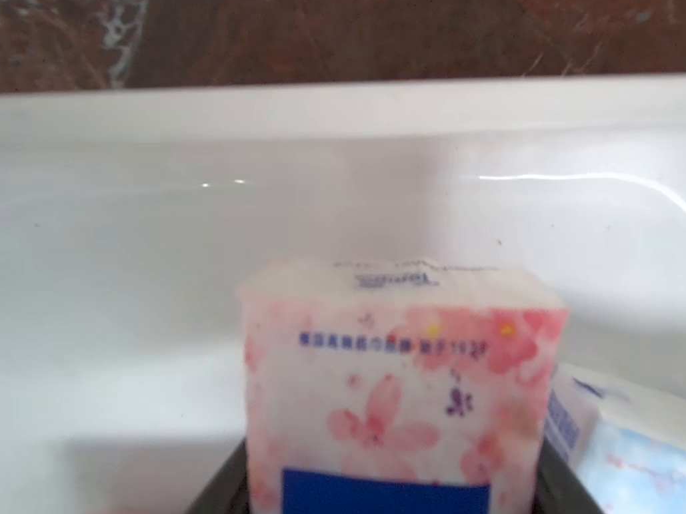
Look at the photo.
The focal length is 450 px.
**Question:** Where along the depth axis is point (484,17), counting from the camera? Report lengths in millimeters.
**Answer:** 104 millimeters.

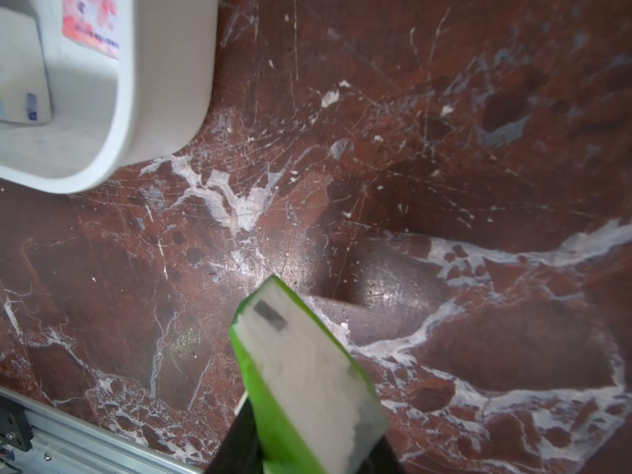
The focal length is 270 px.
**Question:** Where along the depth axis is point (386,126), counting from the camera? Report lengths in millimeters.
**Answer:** 127 millimeters.

